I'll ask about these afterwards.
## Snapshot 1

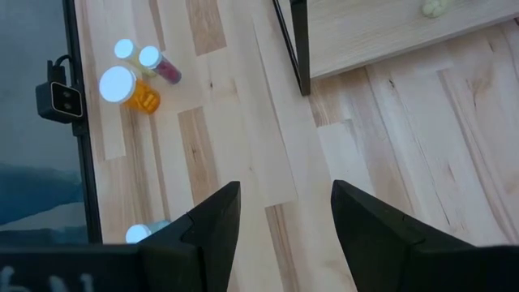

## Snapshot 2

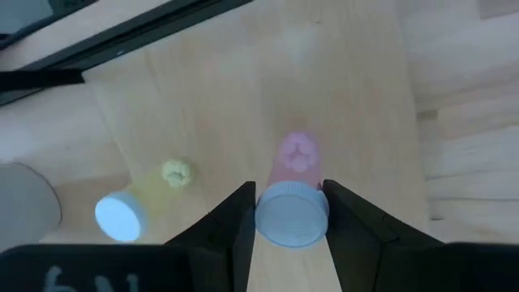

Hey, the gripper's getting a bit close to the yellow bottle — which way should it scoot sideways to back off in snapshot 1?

Right.

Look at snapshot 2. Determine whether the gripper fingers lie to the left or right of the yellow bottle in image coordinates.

Right.

